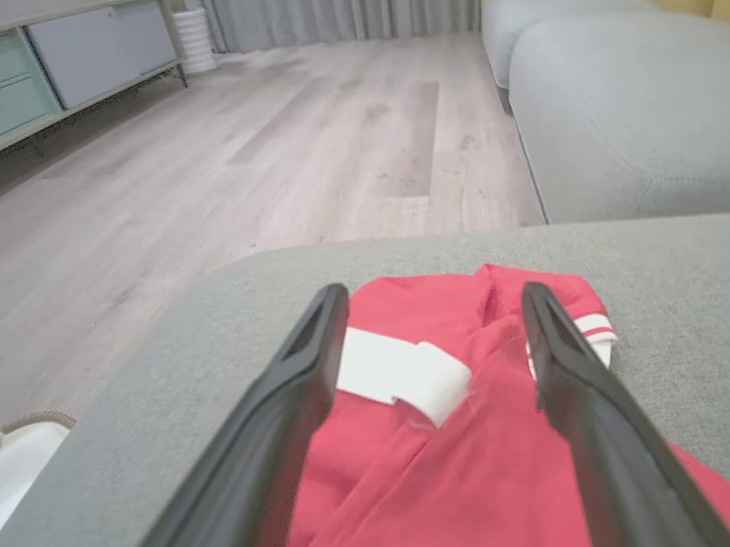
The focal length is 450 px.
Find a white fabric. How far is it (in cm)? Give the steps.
Location: (393, 369)
Opposite edges: (390, 404), (413, 343)
Size in the image = sqrt((413 - 390)^2 + (404 - 343)^2) = 65 px
True size ≈ 2.4 cm
Distance = focal length * true size / size in the image = 450 * 2.4 / 65 = 16.6 cm
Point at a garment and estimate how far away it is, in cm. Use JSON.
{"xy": [454, 493], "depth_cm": 15.0}
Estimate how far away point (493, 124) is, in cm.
161.5
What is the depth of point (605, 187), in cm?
58.1
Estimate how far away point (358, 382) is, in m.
0.172
